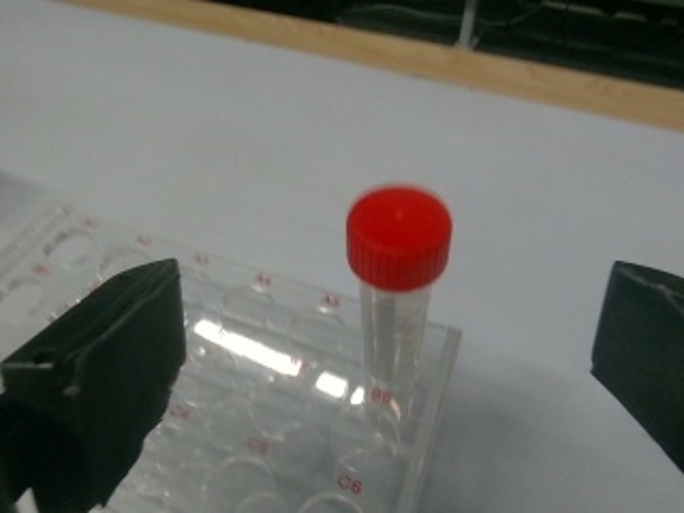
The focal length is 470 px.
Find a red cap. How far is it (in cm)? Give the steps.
Position in the image: (400, 221)
Edge pixels: (347, 238), (449, 238)
Size in the image = 449 − 347 = 102 px
True size ≈ 1.9 cm
Depth = focal length × true size / size in the image = 470 × 1.9 / 102 = 8.8 cm
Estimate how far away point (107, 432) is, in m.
0.06
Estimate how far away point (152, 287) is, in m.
0.08
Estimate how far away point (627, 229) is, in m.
0.26
